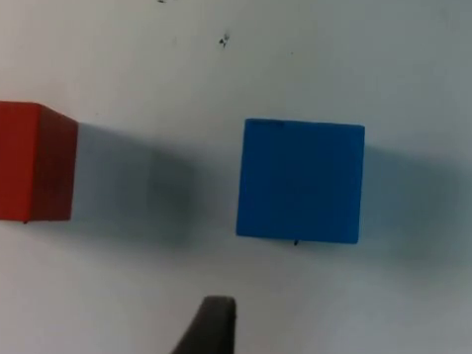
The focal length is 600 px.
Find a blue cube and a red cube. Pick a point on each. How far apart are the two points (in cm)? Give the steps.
Blue cube: at (301, 180), depth ≈ 24.6 cm
Red cube: at (2, 159), depth ≈ 25.0 cm
Offset across the image ≈ 12.3 cm
Depth offset = 25.0 − 24.6 = 0.4 cm
Total distance = √(offset across the image² + depth offset²) = √(12.3² + 0.4²) = 12.3 cm
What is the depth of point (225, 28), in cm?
30.3
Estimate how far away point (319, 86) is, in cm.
30.0
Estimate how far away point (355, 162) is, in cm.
24.6
